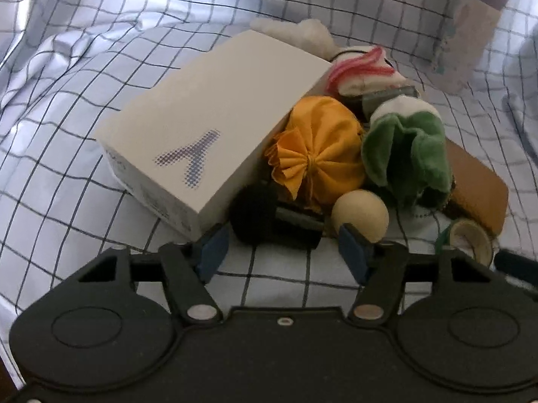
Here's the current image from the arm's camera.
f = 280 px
Suppose the image is rotated so its right edge becomes the top edge. Would the orange scrunchie at (316, 156) be below or above the green tape roll at (478, 241)? Answer: below
If this photo were flipped horizontally, left to right, would the green tape roll at (478, 241) be on the left or right side of the orange scrunchie at (316, 156)? Answer: left
